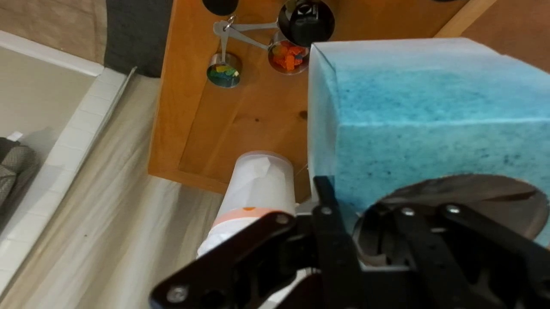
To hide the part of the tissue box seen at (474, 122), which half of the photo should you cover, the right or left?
Right.
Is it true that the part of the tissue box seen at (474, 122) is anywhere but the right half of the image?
No.
